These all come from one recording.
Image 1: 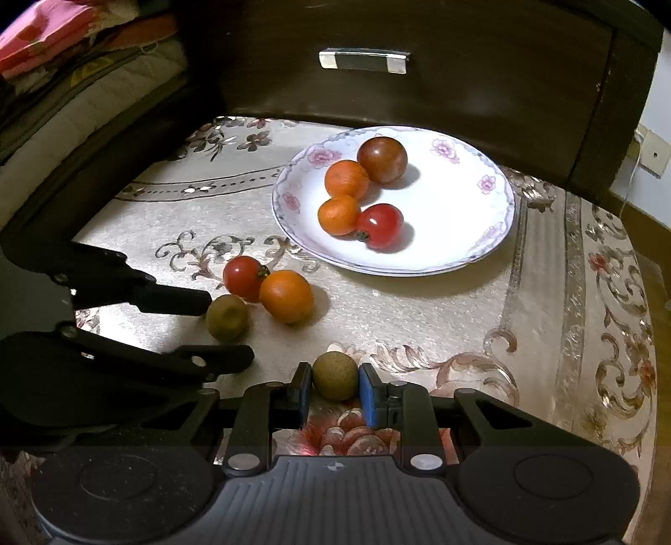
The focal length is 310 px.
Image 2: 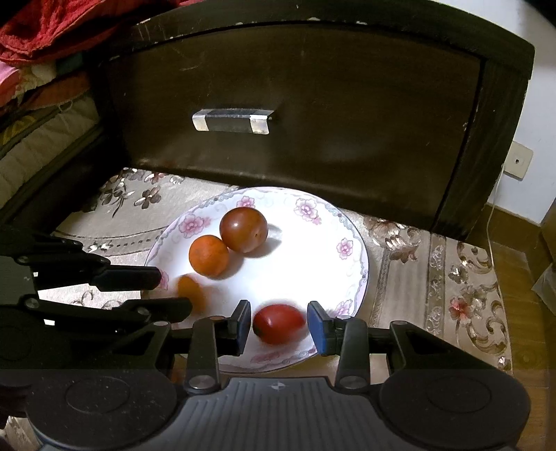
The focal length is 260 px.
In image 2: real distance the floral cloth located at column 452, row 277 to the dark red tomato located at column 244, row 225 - 197 mm
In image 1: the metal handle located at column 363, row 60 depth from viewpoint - 231 mm
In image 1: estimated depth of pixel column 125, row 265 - 154 mm
